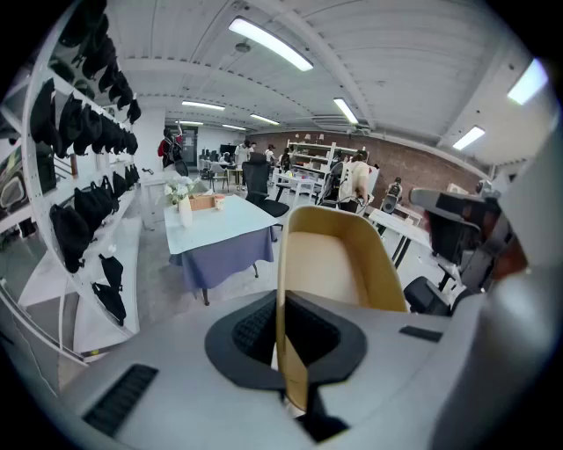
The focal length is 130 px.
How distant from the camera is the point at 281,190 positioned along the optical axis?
204.8 cm

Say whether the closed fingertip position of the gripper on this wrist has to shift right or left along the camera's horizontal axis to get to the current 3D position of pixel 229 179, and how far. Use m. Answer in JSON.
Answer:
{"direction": "left", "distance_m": 1.536}

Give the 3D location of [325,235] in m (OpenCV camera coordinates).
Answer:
(0.063, 0.013, 0.178)

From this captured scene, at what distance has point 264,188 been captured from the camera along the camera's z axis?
205.2 cm

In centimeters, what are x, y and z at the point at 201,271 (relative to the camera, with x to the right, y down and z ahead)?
(-47.6, 27.3, 71.2)

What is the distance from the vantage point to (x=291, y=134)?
189.17 inches

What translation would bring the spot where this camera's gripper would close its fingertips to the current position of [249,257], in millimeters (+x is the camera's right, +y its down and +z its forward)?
(-238, 181, 860)

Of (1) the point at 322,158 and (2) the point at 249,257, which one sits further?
(1) the point at 322,158

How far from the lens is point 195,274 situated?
0.697m

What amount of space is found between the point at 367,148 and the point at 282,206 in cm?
363.6

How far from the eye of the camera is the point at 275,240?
1967 millimetres

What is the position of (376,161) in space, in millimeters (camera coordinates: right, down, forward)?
(2899, -1962, 3292)

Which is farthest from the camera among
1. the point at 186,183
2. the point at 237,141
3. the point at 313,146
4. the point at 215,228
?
the point at 237,141

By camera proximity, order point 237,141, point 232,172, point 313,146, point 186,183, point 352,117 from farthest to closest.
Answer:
point 237,141, point 313,146, point 232,172, point 352,117, point 186,183

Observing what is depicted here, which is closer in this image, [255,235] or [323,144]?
[255,235]

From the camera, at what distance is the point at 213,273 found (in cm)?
79.0

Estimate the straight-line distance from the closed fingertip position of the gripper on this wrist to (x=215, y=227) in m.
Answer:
0.814

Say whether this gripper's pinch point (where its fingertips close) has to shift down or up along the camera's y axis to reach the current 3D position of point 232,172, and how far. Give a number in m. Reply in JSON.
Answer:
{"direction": "up", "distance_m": 1.641}

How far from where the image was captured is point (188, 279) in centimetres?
64.9

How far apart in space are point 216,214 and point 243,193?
9.977 ft

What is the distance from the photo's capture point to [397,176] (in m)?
3.006

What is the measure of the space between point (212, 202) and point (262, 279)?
88.8cm

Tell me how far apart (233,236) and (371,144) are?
4.699 metres

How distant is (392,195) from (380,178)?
38.13 inches

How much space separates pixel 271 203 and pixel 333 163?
3.121 meters

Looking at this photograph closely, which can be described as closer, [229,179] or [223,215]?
[223,215]

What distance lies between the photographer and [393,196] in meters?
2.662
